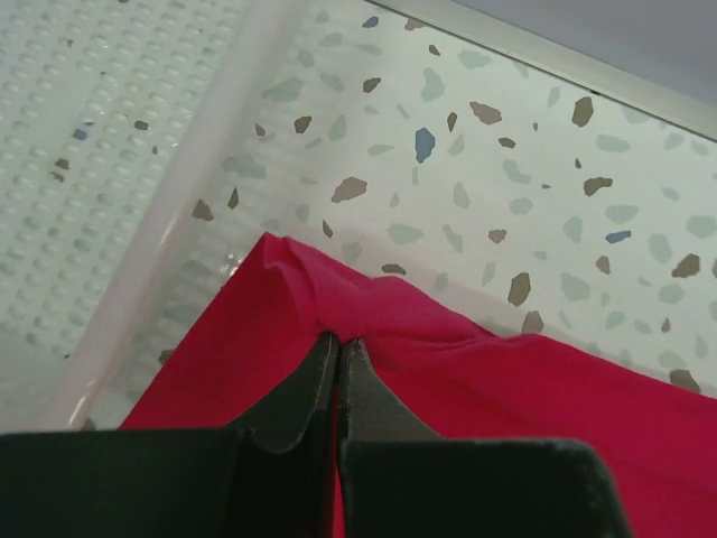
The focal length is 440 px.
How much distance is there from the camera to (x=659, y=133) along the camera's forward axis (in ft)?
0.887

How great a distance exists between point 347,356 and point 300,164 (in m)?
0.167

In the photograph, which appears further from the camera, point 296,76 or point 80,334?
point 296,76

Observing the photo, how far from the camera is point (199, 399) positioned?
239mm

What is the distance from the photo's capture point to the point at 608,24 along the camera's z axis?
0.256 meters

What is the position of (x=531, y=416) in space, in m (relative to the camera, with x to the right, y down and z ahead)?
(0.092, 0.080, 0.242)

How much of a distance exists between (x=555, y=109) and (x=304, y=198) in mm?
165

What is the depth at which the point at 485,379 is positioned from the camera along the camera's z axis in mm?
238

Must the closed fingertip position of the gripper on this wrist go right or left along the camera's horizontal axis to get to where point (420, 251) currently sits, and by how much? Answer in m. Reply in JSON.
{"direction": "right", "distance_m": 0.040}

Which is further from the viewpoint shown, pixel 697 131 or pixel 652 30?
pixel 697 131

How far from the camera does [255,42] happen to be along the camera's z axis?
10.34 inches

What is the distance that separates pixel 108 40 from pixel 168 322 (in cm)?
17.3

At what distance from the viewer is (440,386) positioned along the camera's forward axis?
0.240 m

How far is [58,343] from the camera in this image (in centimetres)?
24.1

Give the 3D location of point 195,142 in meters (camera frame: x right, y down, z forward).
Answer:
(-0.100, -0.076, 0.255)

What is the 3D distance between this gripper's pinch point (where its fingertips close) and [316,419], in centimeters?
6.8

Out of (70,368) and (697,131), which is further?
(697,131)

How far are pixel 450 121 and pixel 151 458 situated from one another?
266 millimetres

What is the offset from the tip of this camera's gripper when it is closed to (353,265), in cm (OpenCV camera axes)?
(0.1, -2.9, 10.6)

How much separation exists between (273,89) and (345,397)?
0.226m

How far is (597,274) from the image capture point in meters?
0.260

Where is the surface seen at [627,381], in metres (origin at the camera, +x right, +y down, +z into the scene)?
(0.149, 0.062, 0.245)

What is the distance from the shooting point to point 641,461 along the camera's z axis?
0.244 meters

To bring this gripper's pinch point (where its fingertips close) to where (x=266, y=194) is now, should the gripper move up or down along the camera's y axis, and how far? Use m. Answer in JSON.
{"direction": "up", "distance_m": 0.070}

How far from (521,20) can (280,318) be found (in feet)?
0.786
